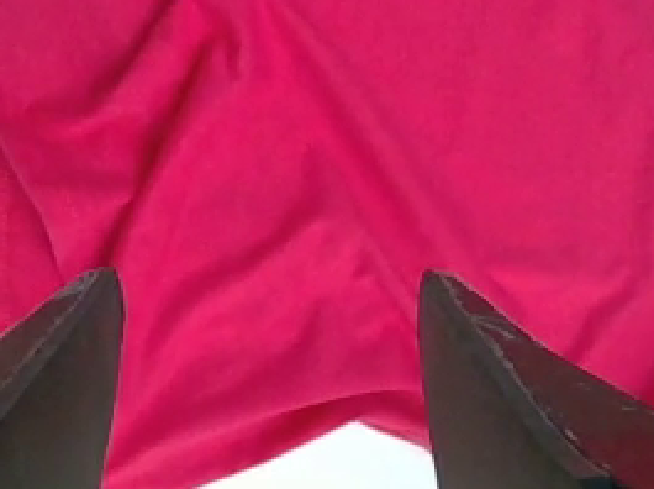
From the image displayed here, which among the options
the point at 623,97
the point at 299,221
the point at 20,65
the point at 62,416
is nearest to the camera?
the point at 62,416

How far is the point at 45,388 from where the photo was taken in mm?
102

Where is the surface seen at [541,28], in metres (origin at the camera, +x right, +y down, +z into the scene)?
(0.100, -0.101, 0.452)

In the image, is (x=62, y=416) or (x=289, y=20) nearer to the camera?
(x=62, y=416)

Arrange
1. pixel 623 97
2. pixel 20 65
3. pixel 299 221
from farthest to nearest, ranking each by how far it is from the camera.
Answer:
pixel 623 97, pixel 299 221, pixel 20 65

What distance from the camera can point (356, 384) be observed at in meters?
0.459

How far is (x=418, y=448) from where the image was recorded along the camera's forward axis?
49.9cm

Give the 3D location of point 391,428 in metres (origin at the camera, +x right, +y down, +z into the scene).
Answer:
(0.030, 0.088, 0.475)

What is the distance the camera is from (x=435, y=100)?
1.444 feet

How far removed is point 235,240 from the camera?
1.380ft

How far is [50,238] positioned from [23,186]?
0.026 metres

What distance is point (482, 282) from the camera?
0.470 m

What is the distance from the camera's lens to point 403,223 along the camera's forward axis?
1.471ft

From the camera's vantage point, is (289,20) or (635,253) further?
(635,253)

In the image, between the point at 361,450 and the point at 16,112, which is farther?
the point at 361,450

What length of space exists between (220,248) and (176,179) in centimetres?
3.8

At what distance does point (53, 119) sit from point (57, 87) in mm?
13

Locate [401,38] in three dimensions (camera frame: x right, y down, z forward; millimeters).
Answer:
(32, -91, 426)

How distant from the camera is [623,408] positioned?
9.4 centimetres

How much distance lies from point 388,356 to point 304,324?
0.156ft

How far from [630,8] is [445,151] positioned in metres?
0.118

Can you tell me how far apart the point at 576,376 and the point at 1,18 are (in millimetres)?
323

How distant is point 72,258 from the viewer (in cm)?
39.8
